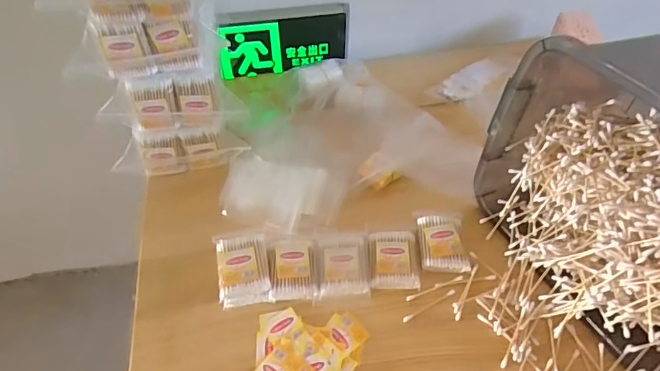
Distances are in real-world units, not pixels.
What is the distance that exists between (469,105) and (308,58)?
0.283m

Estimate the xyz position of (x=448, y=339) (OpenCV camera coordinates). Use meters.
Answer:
(0.128, 0.167, 0.507)

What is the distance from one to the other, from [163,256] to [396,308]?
0.287 m

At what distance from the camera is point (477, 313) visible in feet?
1.714

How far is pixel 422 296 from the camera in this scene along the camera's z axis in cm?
53.4

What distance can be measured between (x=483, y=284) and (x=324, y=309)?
189 mm

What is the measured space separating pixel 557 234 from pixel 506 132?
13.3 cm

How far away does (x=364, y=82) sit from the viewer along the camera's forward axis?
76.0 centimetres

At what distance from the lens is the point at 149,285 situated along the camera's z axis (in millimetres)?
546

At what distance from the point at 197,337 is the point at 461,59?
2.033ft

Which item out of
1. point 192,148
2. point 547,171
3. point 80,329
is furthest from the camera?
point 80,329

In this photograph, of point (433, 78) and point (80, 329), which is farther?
point (80, 329)

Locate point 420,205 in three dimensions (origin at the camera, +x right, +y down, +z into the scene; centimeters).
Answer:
(11.8, 2.6, 61.0)

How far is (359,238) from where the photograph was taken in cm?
57.8

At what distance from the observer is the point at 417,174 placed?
0.636m

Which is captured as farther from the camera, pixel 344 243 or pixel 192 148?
pixel 192 148

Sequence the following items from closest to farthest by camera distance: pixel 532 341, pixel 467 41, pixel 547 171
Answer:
pixel 532 341
pixel 547 171
pixel 467 41

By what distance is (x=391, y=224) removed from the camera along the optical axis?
0.593m

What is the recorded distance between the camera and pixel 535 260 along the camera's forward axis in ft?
1.769

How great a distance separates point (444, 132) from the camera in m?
0.683

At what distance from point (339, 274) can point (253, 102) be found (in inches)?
14.36

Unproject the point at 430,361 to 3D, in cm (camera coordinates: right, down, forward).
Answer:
(10.6, 18.6, 49.3)

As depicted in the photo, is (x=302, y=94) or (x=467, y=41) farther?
(x=467, y=41)
